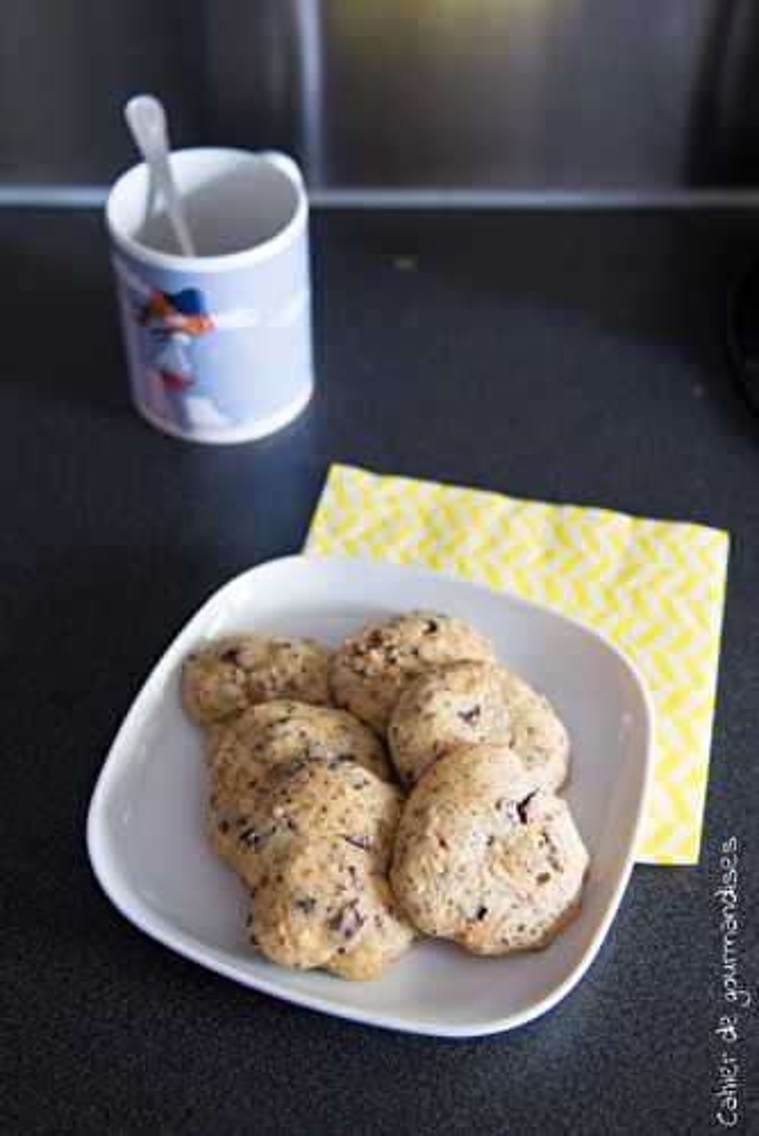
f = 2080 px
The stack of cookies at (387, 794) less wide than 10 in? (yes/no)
yes
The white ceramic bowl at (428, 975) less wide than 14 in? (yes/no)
yes
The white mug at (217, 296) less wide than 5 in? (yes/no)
yes
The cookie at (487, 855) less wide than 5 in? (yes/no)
yes
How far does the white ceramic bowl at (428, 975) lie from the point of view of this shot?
The camera is 67.2 cm from the white ceramic bowl at (428, 975).
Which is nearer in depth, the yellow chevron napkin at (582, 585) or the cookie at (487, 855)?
The cookie is nearer.
